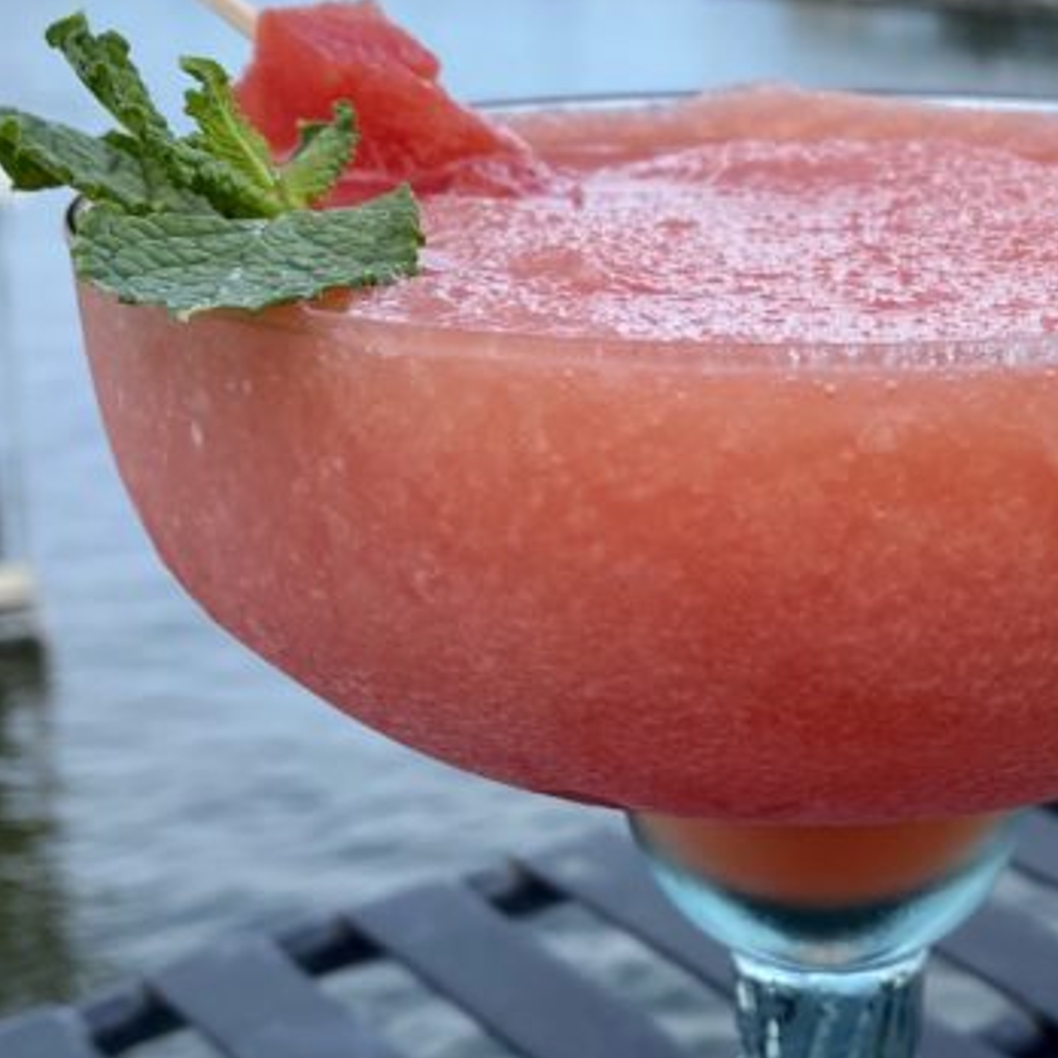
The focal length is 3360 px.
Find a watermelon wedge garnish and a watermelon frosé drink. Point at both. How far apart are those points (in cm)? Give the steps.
Watermelon wedge garnish: at (372, 95), depth ≈ 31.8 cm
Watermelon frosé drink: at (834, 752), depth ≈ 29.9 cm
Difference in the image plane ≈ 7.6 cm
Depth difference = 31.8 − 29.9 = 1.9 cm
Distance = √(difference in the image plane² + depth difference²) = √(7.6² + 1.9²) = 7.8 cm
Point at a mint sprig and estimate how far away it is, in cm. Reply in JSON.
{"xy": [199, 190], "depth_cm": 28.7}
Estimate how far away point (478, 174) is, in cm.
33.4
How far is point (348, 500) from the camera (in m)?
0.293
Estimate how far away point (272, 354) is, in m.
0.290
